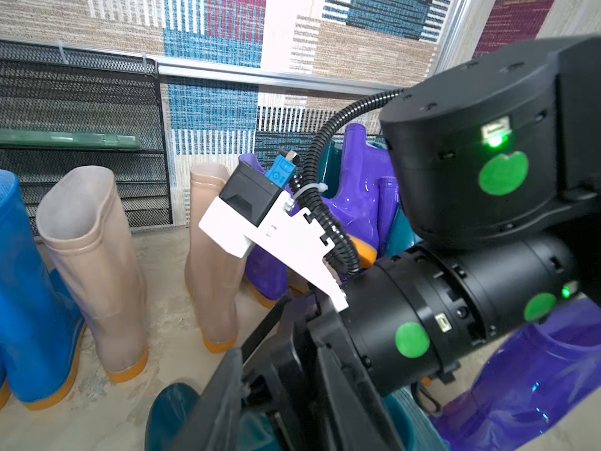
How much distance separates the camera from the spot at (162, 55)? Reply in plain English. 19.6 inches from the camera.
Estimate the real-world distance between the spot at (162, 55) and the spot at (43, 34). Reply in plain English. My estimate is 7.7 inches.
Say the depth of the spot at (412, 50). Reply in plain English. It's about 29.6 inches away.
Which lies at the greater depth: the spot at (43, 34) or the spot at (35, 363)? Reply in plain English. It would be the spot at (43, 34).
